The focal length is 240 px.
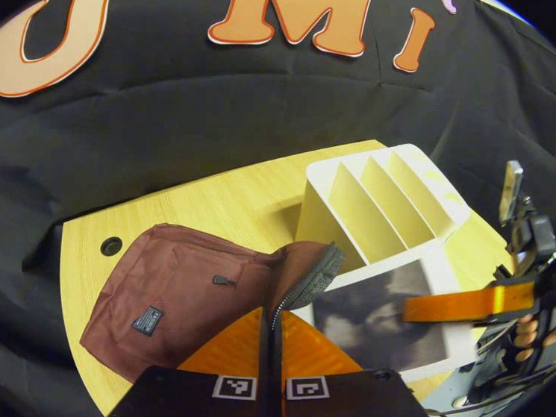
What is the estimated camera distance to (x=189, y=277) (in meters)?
0.319

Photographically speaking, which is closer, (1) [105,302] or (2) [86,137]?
(1) [105,302]

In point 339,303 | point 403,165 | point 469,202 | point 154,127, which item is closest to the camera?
point 339,303

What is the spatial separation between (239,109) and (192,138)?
120 mm

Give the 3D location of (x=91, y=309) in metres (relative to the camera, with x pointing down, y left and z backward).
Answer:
(0.215, 0.349, -0.308)

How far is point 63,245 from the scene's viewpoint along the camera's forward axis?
379 mm

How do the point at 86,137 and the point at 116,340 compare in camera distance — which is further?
the point at 86,137

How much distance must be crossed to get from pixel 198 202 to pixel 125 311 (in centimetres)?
34.1

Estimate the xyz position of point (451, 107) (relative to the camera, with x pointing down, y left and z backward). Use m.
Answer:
(-0.576, -0.869, -0.854)

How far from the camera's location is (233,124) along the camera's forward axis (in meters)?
0.485

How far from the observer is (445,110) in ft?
2.811

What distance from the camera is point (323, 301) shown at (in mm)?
159

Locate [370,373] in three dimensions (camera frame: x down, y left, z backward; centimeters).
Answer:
(6.7, -3.5, -6.2)

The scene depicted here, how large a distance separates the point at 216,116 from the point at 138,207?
300mm

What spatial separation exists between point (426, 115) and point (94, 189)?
123.5cm

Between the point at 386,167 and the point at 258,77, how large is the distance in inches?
13.83

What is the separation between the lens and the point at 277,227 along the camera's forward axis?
20.56 inches

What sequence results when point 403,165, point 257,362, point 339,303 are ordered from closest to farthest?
point 257,362
point 339,303
point 403,165

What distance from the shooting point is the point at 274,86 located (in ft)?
1.440

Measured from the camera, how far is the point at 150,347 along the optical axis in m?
0.222

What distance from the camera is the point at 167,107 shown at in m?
0.365

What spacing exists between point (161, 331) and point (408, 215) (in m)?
0.465

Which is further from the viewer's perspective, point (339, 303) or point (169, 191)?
point (169, 191)
